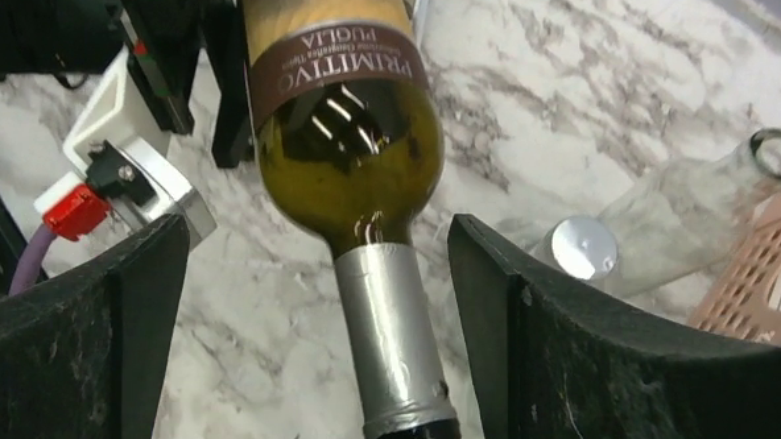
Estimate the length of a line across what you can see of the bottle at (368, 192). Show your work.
Actual span ≈ 5.8 cm
Opposite edges: (288, 215), (439, 173)
Span in pixels = sqrt((439 - 288)^2 + (215 - 173)^2) = 157 px
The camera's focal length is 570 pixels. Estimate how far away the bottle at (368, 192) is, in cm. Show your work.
Depth = focal length * actual span / span in pixels = 570 * 5.8 / 157 = 21.1 cm
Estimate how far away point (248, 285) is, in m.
0.514
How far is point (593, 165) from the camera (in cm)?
54.5
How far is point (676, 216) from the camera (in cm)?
33.2
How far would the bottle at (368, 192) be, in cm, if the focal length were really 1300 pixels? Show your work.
Depth = focal length * actual span / span in pixels = 1300 * 5.8 / 157 = 48.0 cm
